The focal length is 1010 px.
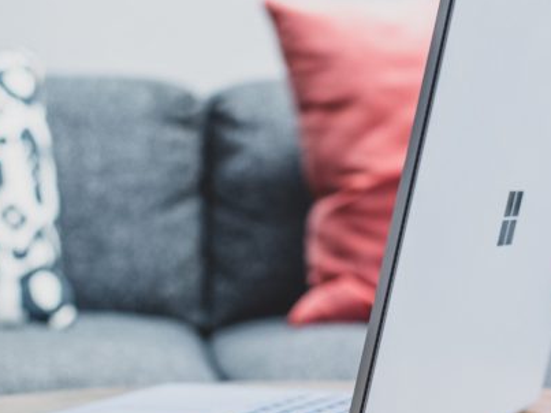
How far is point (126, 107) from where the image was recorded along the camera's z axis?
5.76ft

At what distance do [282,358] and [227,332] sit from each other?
360 millimetres

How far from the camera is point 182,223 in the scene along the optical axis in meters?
1.75

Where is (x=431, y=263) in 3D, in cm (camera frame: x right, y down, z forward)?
(8, 3, 52)

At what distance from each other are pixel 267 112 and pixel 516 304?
3.65ft

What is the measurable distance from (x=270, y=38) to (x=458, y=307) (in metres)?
1.54

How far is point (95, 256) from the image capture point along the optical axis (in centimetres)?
170

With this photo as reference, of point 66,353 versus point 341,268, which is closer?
point 66,353

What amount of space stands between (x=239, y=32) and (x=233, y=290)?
1.97 ft

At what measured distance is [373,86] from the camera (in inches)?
59.7

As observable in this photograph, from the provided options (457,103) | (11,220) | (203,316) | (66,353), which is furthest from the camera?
(203,316)

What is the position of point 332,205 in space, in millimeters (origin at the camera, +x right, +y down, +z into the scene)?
(87, -1, 1542)

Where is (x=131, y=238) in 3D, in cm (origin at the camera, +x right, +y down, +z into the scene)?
(-24, 5, 171)

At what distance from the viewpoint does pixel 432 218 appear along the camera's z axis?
510 mm

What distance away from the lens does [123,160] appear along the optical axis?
1.73 metres

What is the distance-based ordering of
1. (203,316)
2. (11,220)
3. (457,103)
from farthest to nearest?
(203,316), (11,220), (457,103)

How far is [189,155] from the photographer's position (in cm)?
178

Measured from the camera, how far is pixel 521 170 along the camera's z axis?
24.0 inches

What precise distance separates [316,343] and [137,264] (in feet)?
1.61

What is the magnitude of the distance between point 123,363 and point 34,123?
1.59ft

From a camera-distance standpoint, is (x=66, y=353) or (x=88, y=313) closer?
(x=66, y=353)

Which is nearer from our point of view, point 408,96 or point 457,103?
point 457,103

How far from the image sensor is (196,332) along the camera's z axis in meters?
1.69
